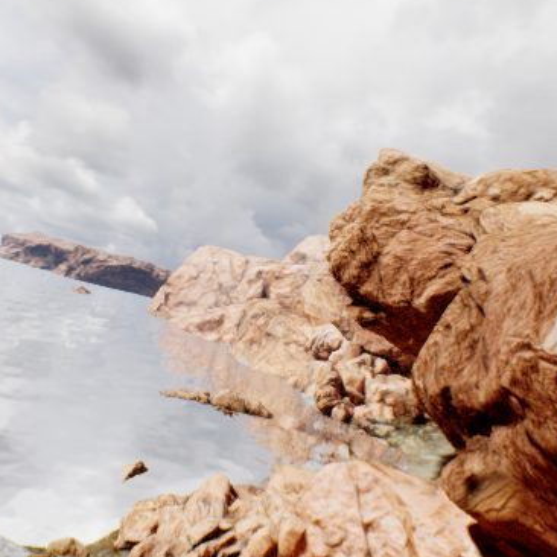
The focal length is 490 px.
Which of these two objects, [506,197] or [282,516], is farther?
[506,197]

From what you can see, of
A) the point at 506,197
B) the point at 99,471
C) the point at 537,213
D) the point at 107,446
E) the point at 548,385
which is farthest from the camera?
the point at 506,197

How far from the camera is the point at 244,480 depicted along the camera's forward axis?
50509 mm

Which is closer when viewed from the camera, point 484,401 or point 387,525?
point 484,401

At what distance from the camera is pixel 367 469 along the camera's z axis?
29.7 metres

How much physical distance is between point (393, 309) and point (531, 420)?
126ft

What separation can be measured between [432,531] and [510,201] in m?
45.4

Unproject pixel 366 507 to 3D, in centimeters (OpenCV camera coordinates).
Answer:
(450, 1252, 2887)

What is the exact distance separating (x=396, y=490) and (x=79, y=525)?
21.8 m

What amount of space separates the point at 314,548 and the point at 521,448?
14.5m

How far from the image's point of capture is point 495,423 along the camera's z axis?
21.7 metres

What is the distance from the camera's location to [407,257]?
182 ft

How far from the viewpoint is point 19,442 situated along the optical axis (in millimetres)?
42967

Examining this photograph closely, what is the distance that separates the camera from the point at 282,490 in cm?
3342

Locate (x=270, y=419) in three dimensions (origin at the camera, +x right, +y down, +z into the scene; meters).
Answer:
(-1.90, 20.81, 75.05)

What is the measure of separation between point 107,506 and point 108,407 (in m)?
23.2

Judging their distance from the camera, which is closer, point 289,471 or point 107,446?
point 289,471

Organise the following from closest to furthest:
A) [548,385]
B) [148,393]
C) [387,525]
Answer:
1. [548,385]
2. [387,525]
3. [148,393]

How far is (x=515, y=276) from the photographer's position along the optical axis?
21905 millimetres

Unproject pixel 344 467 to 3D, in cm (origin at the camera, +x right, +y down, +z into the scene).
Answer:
(354, 1091, 3009)

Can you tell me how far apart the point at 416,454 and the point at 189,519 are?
5350 cm

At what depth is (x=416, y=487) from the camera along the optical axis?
29.2 metres

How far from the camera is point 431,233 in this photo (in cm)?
5592
